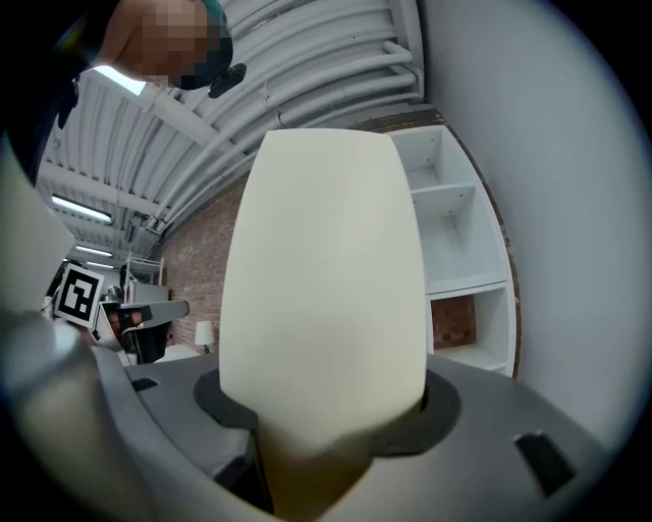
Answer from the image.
Input: Compute the depth of pixel (315, 303) in camera coordinates. I need it in inches.
Output: 2.2
Input: Range to pixel (292, 218) (inches)?
Output: 2.5
Input: how far between pixel (404, 135) and pixel (233, 178)
I need it in inches.
Output: 68.6
